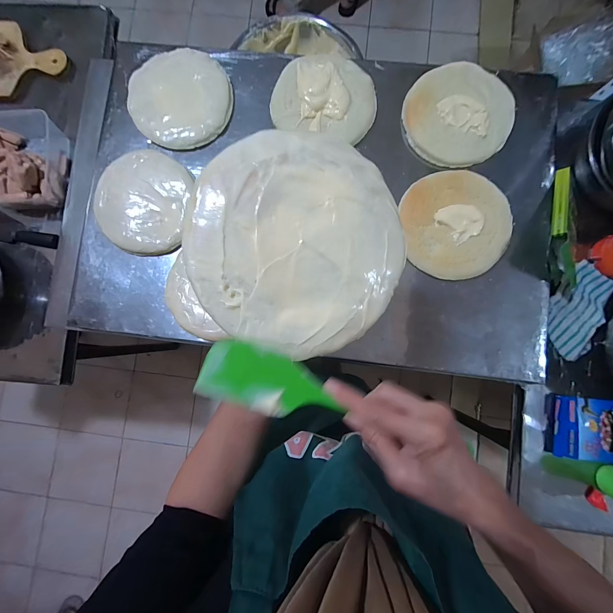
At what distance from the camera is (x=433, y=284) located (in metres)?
0.534

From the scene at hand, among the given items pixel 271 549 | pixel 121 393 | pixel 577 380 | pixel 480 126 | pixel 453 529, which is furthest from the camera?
pixel 121 393

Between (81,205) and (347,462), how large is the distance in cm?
67.7

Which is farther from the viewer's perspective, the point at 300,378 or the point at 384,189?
the point at 384,189

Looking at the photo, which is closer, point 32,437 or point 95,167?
point 95,167

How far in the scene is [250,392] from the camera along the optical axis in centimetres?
21.4

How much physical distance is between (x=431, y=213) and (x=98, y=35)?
88.3cm

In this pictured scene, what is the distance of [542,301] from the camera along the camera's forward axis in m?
0.527

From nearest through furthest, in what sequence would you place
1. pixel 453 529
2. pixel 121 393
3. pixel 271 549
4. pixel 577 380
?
pixel 271 549 < pixel 453 529 < pixel 577 380 < pixel 121 393

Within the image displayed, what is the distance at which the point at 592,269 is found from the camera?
0.578 meters

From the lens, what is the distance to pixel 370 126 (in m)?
0.562

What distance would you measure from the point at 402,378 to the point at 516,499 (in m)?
0.686

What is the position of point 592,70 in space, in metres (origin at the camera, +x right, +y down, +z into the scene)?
(1.094, -0.902, 1.097)

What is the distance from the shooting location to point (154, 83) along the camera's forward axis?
0.548m

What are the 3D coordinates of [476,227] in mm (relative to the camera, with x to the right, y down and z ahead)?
(305, -142, 514)

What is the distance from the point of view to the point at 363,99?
557 mm

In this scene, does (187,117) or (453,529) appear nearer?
(453,529)

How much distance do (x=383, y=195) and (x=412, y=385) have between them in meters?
1.156

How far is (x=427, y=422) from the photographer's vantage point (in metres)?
0.220

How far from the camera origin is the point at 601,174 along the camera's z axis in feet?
1.788

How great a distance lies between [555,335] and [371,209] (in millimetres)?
563

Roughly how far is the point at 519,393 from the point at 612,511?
30.8 cm

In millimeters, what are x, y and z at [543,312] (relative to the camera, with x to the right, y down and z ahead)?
(441, 11, 533)
